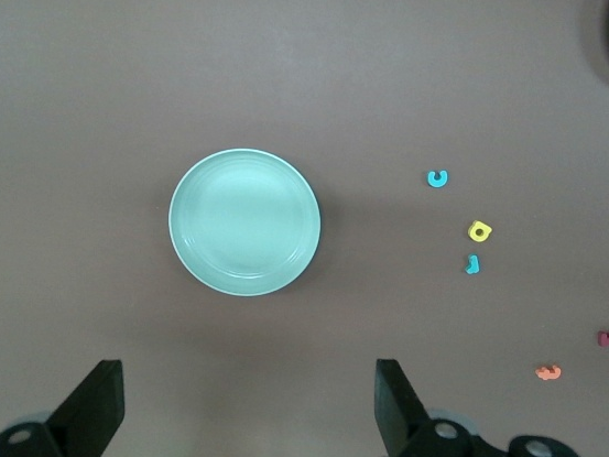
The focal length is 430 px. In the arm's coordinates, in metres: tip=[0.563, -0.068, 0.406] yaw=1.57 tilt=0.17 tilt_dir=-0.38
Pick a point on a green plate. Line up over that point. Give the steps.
Green plate: pixel (243, 210)
Where the gripper would land: (288, 180)
Offset right in the picture ~ -0.060 m
Offset up in the picture ~ -0.042 m
Picture right, in the arm's axes = (cos(yaw), sin(yaw)) = (cos(1.57), sin(1.57)) = (0.001, 1.000)
Picture up, in the arm's axes = (-sin(yaw), cos(yaw)) = (-1.000, 0.001)
Move = offset right * picture right + offset up * picture up = -0.060 * (0.001, 1.000) + (-0.042) * (-1.000, 0.001) = (0.042, -0.060) m
Goal = tip + move = (0.563, -0.068) + (0.042, -0.060) = (0.605, -0.128) m
Length of the move = sqrt(0.042**2 + (-0.060)**2) = 0.073 m
Lined up already (within 0.02 m)? 0.073 >= 0.02, so no
